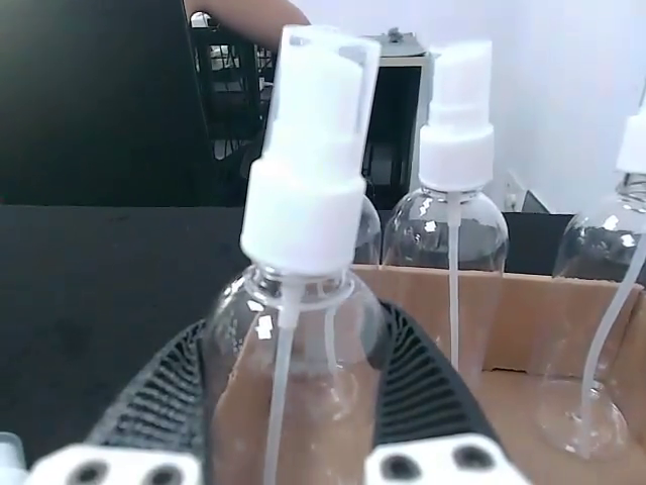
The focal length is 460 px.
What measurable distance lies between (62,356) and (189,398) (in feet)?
0.485

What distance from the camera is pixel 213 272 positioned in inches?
10.05

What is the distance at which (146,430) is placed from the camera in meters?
0.085

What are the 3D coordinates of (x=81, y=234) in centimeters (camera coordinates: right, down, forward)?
(-15.0, -0.2, 29.2)

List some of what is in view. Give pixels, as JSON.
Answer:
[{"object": "clear bottle", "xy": [295, 334]}]

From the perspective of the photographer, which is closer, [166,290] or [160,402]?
[160,402]

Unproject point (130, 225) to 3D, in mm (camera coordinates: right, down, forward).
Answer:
(-121, -8, 299)

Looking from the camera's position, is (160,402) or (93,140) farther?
(93,140)

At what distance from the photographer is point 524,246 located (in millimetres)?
284

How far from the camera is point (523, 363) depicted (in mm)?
193

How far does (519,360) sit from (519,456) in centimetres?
4.0

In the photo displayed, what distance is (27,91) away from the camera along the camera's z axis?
533 millimetres

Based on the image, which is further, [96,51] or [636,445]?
[96,51]

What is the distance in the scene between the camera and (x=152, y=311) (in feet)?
0.758

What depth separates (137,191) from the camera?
605 millimetres

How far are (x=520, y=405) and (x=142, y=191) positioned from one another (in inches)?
21.22

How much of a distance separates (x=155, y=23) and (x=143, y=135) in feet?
0.435

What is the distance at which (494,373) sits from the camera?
19.6 centimetres
